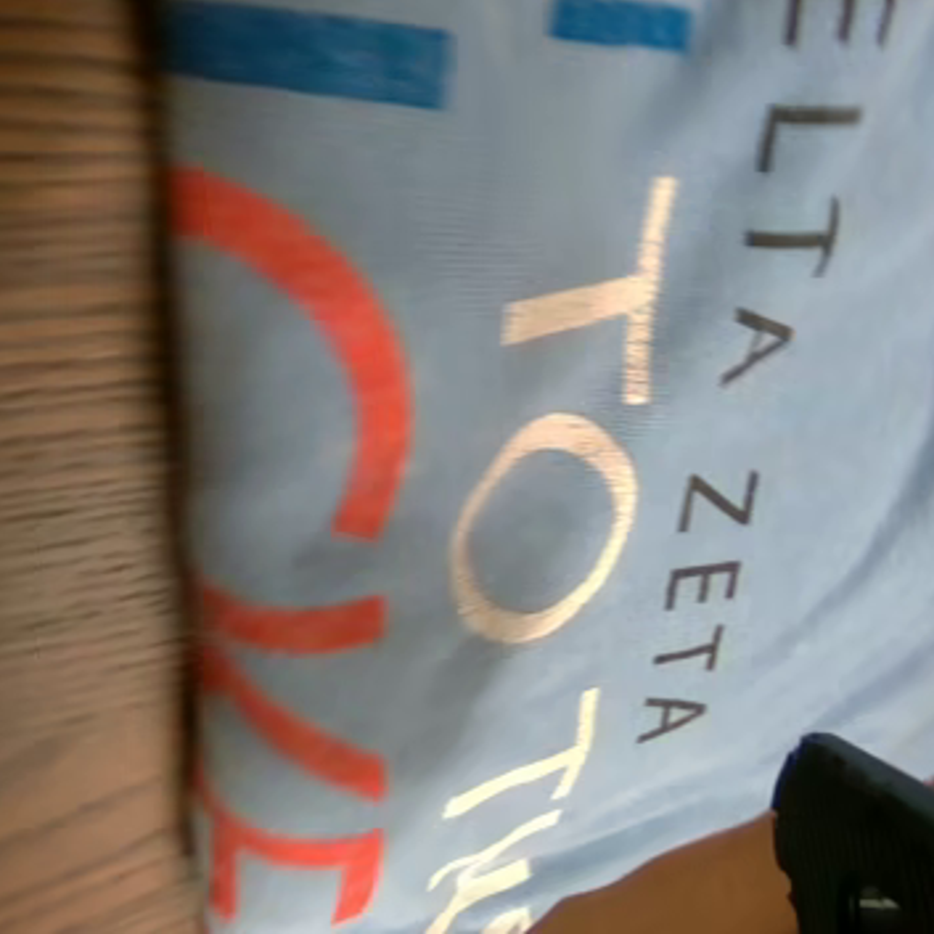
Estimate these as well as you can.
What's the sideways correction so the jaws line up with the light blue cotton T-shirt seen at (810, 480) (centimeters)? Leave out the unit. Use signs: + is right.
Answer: 8.5
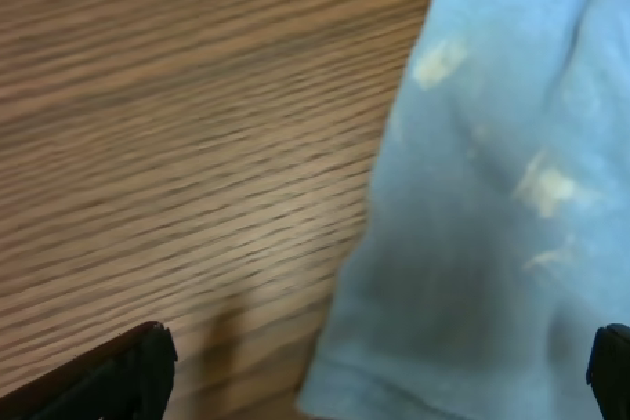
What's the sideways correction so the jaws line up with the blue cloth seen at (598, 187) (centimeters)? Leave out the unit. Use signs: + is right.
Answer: 6.8
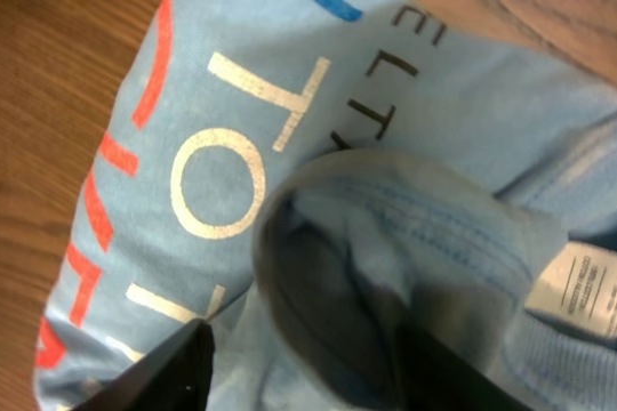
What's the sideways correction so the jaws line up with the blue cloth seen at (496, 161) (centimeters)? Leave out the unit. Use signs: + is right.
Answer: 5.7
